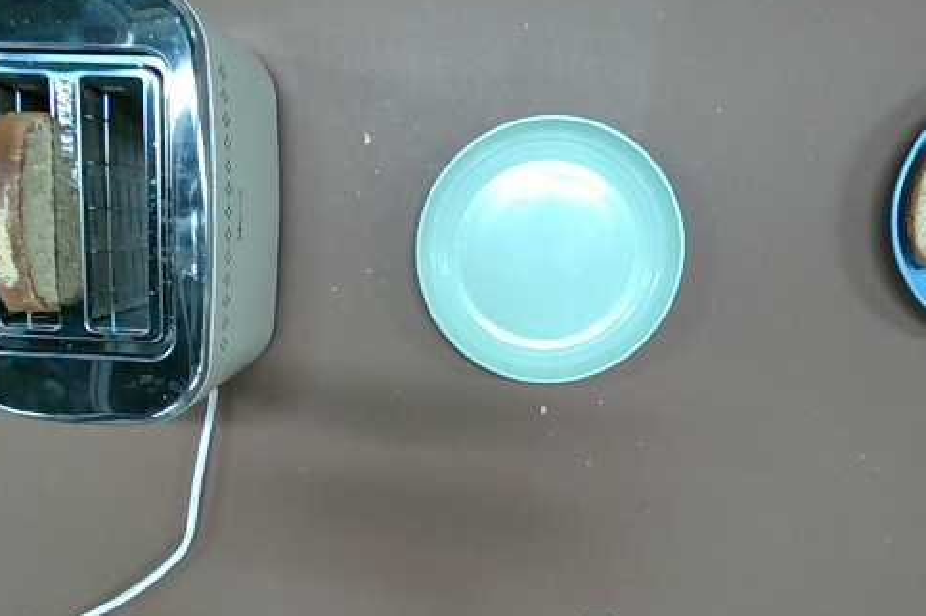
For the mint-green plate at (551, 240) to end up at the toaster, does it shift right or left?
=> Left
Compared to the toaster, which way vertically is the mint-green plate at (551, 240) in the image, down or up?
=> Down
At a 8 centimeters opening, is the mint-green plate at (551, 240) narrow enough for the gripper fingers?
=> No
